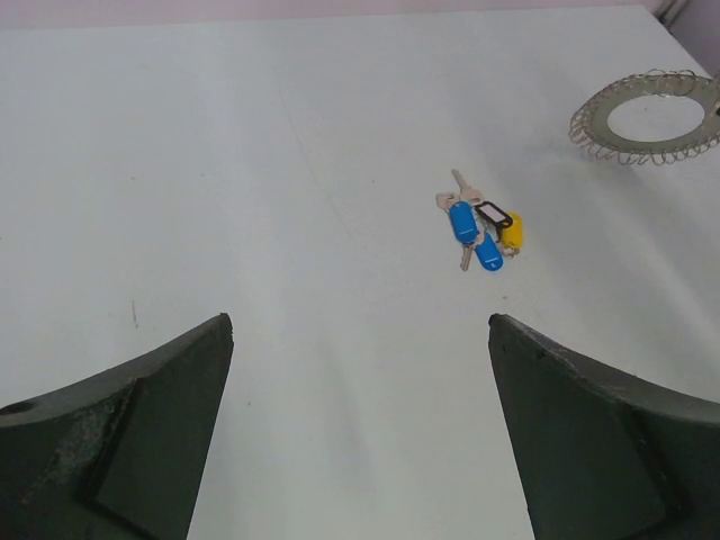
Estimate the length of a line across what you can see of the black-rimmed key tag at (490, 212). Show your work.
Real size ~ 3.9 cm
Edge pixels: (480, 205), (508, 226)
Apparent size = sqrt((508 - 480)**2 + (226 - 205)**2) = 35 px
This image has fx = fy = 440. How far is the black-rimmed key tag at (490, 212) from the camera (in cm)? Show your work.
Distance from the camera = focal length * real size / apparent size = 440 * 3.9 / 35 = 49.0 cm
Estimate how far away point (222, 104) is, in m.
0.492
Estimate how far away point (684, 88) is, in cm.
39.8
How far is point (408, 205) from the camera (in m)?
0.466
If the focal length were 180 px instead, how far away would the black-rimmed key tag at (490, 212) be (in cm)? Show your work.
Distance from the camera = focal length * real size / apparent size = 180 * 3.9 / 35 = 20.1 cm
